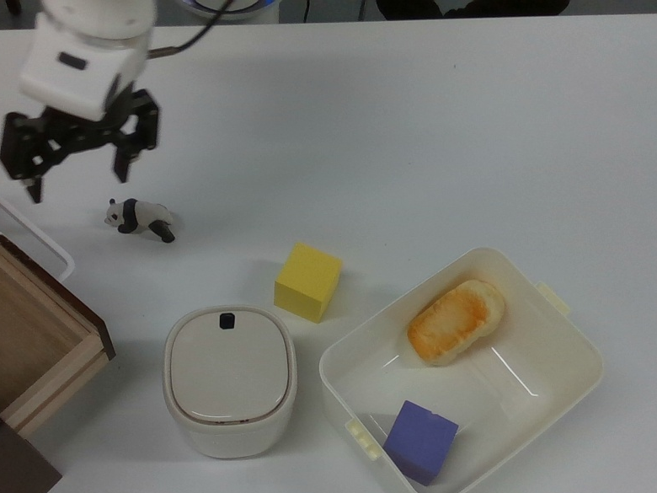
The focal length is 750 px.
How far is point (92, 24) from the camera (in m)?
0.559
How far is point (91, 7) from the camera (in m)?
0.550
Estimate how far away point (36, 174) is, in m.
0.694
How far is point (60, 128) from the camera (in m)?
0.665
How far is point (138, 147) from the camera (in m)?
0.755
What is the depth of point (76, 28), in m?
0.563
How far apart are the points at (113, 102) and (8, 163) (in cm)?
12.3
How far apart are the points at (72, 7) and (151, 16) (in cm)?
6.2
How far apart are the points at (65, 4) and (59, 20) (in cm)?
1.5
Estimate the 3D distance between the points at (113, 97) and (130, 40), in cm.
6.4
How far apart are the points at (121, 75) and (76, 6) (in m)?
0.061
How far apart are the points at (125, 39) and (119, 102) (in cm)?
7.5
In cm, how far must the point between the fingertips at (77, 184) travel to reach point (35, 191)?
5.4
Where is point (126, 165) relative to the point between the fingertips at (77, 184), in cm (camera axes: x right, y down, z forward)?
5.0, -2.0, 0.2
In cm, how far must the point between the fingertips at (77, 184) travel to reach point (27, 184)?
6.2
